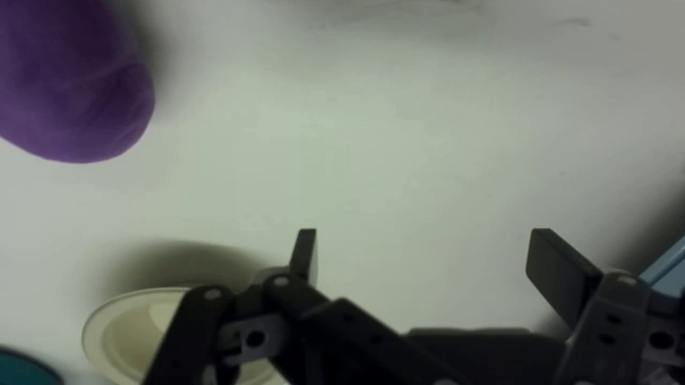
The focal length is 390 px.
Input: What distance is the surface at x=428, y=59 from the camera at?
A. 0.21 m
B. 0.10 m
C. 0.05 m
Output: A
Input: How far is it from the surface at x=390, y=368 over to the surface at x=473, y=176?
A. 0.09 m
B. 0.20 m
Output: B
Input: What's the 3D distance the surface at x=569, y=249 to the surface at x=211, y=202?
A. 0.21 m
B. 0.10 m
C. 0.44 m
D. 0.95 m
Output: A
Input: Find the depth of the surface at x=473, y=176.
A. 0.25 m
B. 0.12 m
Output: A
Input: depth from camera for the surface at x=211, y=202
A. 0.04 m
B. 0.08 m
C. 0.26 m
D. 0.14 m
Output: C
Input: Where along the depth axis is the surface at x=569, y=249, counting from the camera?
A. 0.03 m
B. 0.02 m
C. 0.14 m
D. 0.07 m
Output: C
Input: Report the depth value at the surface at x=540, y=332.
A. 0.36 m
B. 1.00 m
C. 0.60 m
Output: A
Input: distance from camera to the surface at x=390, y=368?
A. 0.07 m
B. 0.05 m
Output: A
